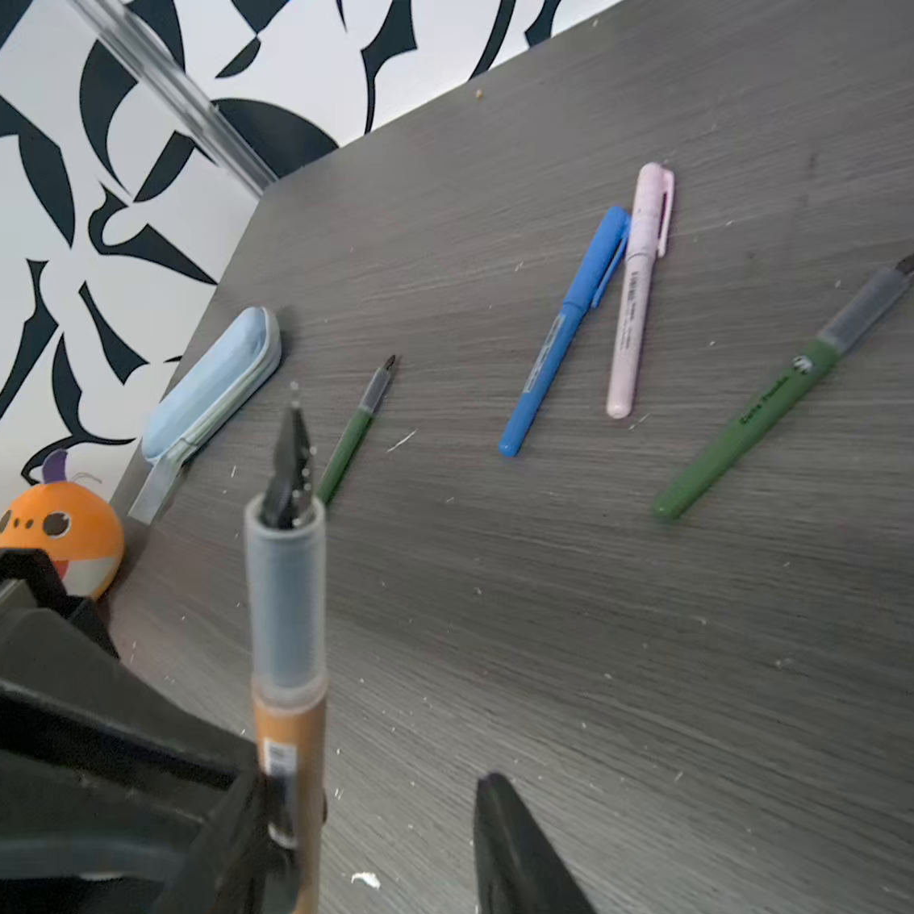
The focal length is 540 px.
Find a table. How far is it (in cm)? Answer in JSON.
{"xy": [808, 670], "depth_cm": 16.9}
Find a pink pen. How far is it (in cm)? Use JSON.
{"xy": [635, 293], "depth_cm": 25.9}
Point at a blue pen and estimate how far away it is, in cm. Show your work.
Location: (560, 335)
Opposite edges: (507, 456), (625, 211)
Size in pixels = √((625 − 507)² + (456 − 211)²) = 272 px
Actual size ≈ 13.7 cm
Depth = focal length × actual size / size in pixels = 540 × 13.7 / 272 = 27.2 cm
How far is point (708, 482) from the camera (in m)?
0.210
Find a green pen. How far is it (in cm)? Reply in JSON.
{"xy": [748, 420], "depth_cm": 20.7}
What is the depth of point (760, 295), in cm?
22.9
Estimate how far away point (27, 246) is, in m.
0.609
